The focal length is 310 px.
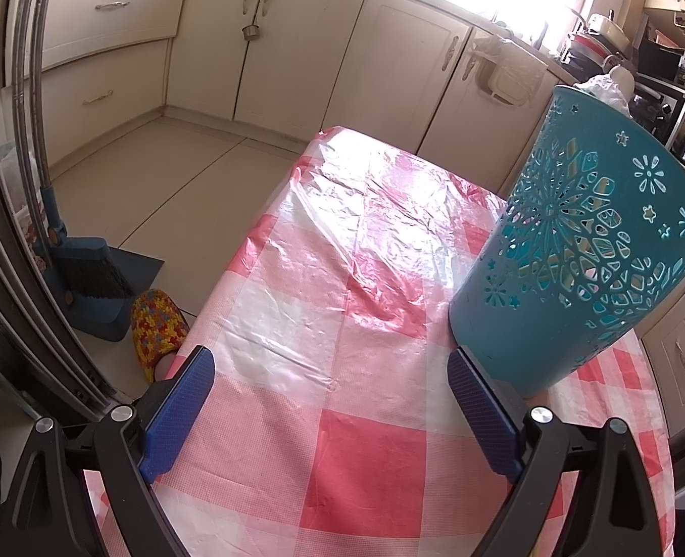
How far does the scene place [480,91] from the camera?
2.768 ft

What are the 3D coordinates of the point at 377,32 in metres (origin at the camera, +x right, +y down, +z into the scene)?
(0.127, -0.810, 0.789)

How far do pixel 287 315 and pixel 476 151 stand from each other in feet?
3.622

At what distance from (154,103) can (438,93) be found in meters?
1.148

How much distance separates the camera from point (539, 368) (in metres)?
0.142

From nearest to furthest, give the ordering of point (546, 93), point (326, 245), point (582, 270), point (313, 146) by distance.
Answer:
1. point (582, 270)
2. point (326, 245)
3. point (313, 146)
4. point (546, 93)

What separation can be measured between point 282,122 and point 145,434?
1.225 metres

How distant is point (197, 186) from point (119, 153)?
0.395 m

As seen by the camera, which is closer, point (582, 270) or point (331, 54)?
point (582, 270)

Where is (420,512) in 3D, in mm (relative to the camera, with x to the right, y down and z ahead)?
(36, 105, 107)

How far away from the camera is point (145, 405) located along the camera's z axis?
0.073 m

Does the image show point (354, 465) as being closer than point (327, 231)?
Yes

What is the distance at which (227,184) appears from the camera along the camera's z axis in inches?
36.54

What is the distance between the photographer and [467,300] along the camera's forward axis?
18.0 cm

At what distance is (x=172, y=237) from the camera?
28.18 inches

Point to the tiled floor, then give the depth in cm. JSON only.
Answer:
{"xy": [170, 173], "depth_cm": 87.6}

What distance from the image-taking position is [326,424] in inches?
4.97

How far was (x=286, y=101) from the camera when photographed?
102.3 cm
